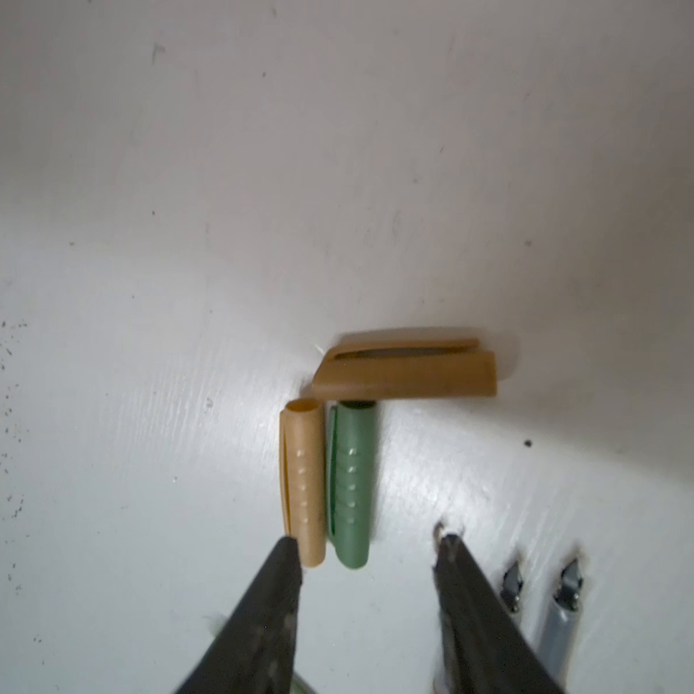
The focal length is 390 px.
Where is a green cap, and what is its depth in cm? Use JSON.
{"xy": [352, 415], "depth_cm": 12.5}
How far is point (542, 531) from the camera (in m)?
0.130
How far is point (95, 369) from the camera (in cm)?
15.8
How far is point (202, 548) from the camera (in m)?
0.165
